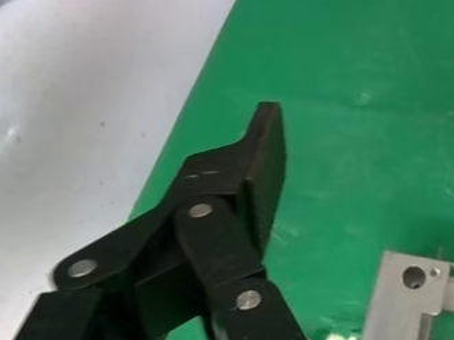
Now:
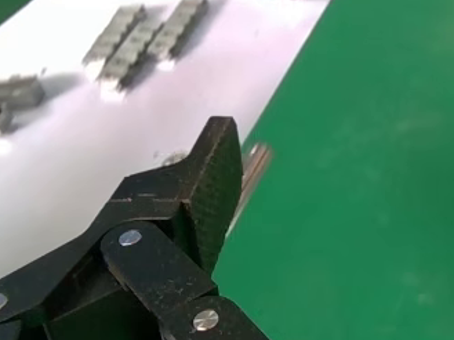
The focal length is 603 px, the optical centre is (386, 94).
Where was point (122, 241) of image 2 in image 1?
on the gripper
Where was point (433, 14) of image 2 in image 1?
out of view
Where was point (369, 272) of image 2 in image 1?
[449, 2]
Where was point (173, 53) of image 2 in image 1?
out of view
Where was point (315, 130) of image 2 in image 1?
out of view
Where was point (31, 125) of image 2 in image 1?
out of view
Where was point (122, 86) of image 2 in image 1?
out of view
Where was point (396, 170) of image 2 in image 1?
out of view
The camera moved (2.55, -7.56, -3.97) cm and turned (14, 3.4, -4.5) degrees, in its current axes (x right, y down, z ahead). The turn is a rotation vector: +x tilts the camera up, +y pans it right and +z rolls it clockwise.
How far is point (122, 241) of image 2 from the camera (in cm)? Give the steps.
In image 1: it moves with the camera, so can't triangulate
Depth ≈ 10.6 cm
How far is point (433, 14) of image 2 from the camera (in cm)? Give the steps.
In image 1: out of view, so can't triangulate
Depth ≈ 56.4 cm
